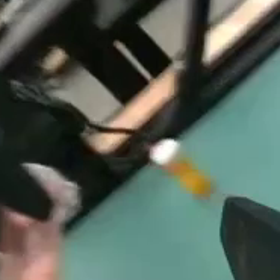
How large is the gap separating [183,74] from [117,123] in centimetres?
16.5

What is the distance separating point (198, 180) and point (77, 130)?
15.2cm

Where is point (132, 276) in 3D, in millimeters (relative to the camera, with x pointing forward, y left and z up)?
(488, 9, -132)

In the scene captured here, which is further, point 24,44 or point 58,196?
point 24,44

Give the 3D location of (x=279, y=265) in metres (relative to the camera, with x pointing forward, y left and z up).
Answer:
(0.095, -0.024, -0.022)

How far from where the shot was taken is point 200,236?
1.536 feet

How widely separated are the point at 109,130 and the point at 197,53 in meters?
0.147

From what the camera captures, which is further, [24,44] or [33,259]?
[24,44]

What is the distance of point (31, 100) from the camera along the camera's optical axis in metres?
0.526

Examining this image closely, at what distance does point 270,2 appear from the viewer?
2.141 feet

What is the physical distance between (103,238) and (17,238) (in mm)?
384

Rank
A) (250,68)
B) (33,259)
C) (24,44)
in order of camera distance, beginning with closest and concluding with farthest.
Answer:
(33,259)
(250,68)
(24,44)

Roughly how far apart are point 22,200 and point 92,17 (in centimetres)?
82.8

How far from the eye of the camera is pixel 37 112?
526mm

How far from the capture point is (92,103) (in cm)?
101.5

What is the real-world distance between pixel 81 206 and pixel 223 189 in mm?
195

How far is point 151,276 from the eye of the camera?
472mm

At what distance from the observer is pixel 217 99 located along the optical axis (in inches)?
23.45

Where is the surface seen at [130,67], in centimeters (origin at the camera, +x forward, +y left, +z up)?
(102.4, 2.2, 14.8)

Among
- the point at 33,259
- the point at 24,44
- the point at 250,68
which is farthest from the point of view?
the point at 24,44

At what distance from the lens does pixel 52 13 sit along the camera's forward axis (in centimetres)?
95.3

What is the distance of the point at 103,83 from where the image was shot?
3.357 feet
